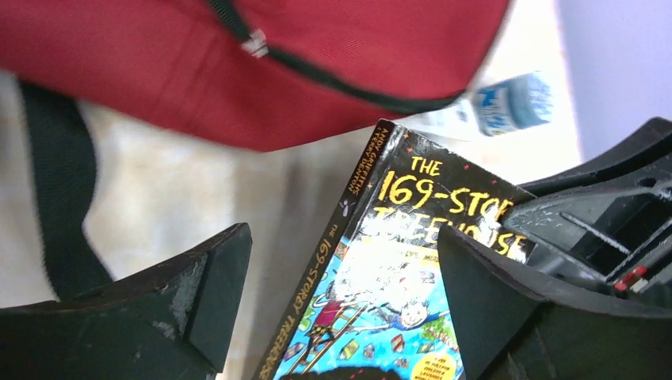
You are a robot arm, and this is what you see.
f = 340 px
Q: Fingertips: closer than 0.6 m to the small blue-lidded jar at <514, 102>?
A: yes
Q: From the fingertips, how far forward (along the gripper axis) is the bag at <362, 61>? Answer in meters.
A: The axial distance from the jaws to the bag at <362, 61> is 0.118 m.
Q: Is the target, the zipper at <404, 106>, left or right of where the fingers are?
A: Relative to my fingers, the zipper at <404, 106> is on my right.
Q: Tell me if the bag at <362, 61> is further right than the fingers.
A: yes
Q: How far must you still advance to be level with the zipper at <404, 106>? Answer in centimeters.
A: Along the gripper's pointing direction, the zipper at <404, 106> lies ahead of the fingertips by 10.9 cm.
